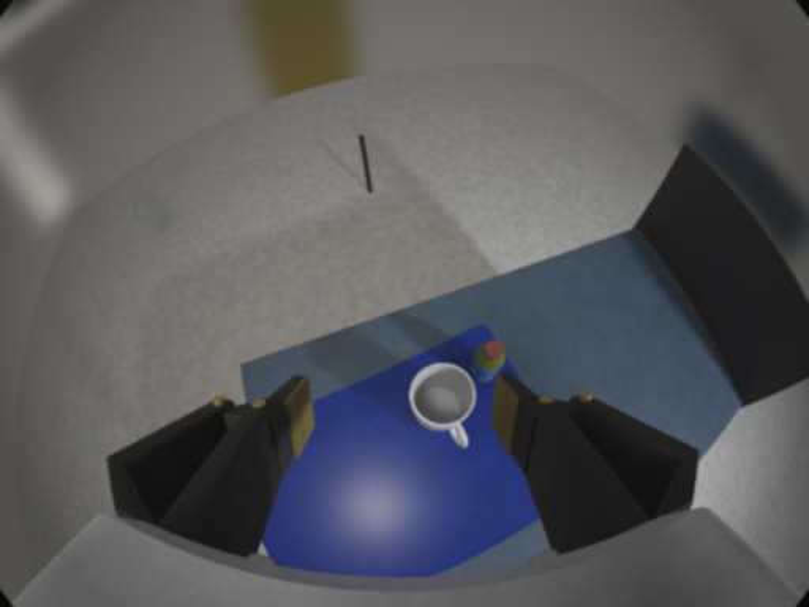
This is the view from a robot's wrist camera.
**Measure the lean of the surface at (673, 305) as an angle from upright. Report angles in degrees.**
90 deg.

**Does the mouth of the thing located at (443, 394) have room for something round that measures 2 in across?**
Yes.

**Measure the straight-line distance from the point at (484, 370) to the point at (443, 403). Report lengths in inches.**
4 in.

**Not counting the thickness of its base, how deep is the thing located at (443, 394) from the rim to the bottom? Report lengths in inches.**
5 in.

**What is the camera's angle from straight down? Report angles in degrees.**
29 deg.

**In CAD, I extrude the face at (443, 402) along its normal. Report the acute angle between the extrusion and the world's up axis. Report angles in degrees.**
0 deg.

